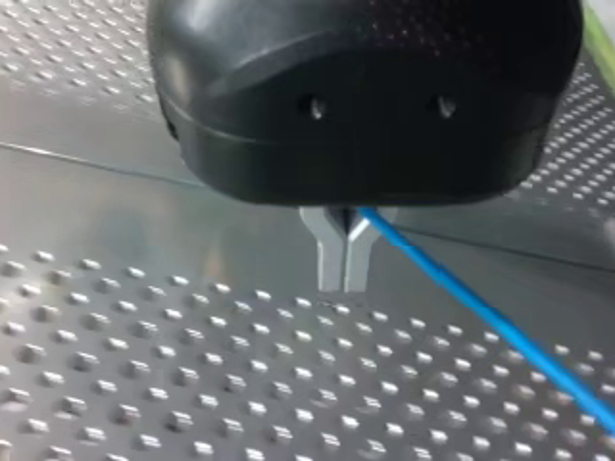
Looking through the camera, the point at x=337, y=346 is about 0.275 m away.
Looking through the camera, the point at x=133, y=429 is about 0.219 m away.
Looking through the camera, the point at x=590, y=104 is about 0.530 m away.
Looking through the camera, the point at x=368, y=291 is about 0.302 m away.
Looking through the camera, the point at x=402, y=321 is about 0.293 m away.
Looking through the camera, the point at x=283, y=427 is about 0.236 m away.
